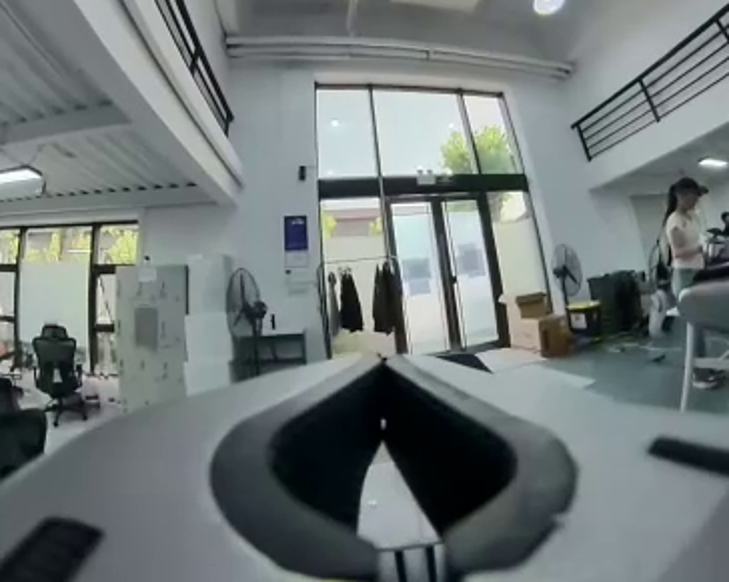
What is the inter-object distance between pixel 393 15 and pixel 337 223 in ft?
12.54

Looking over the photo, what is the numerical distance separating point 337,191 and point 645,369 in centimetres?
415.9

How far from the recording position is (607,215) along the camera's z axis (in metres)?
4.50

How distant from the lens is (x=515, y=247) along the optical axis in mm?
4492

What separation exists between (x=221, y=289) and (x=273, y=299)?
631 millimetres

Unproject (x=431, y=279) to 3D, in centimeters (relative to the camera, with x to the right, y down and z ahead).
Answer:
(95.9, -15.4, 432.0)

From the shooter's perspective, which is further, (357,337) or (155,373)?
(357,337)

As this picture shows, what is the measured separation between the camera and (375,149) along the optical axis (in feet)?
13.68

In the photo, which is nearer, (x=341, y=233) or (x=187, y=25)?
(x=187, y=25)

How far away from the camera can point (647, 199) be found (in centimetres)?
470.1

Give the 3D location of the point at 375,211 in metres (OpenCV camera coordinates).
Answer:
(0.150, -1.127, 4.176)

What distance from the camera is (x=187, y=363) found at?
3.08 m

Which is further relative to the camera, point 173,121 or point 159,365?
point 159,365

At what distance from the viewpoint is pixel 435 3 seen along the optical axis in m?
3.01

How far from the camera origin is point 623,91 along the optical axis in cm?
313.3

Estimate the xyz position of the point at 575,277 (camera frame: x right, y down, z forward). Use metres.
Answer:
(3.131, -0.061, 3.974)

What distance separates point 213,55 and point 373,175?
278.1 centimetres

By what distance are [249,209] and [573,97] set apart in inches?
242.96

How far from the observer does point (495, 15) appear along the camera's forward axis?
3709 mm

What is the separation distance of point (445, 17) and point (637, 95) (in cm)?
361.4

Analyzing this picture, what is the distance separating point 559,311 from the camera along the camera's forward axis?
432.4 centimetres
